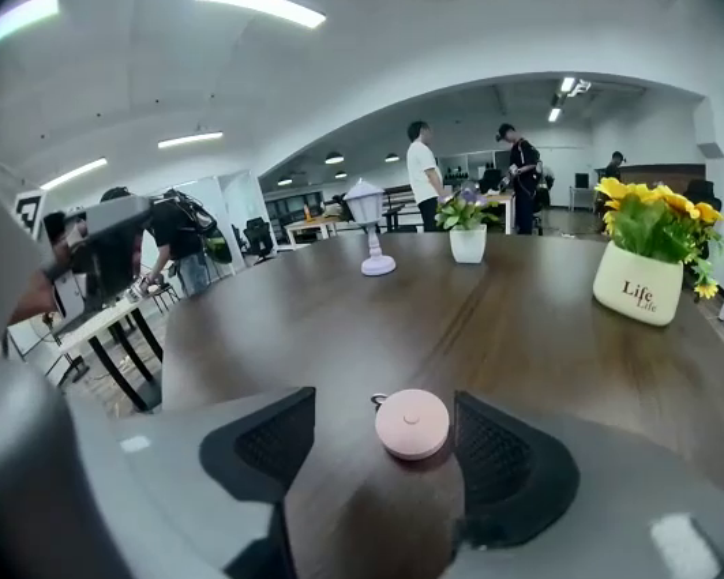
Question: depth of the round pink tape measure at (411,423)
Answer: 4.5 in

Question: Could you figure out which of pixel (371,106) and pixel (337,349) is farther away?
Answer: pixel (371,106)

Question: Determine the distance from the round pink tape measure at (411,423) to pixel (337,349).
Answer: 5.4 in

Question: Hey, which is nearer the camera, pixel (517,312) or pixel (458,240)?
Answer: pixel (517,312)

Question: How far does pixel (225,176) lie from the point of view of this shot?
Answer: 153.4 in

Question: I want to know how far pixel (371,106) is from pixel (458,240).
Answer: 125.7 in

Question: How far away from the viewer does pixel (431,240) sit?
Answer: 23.6 in

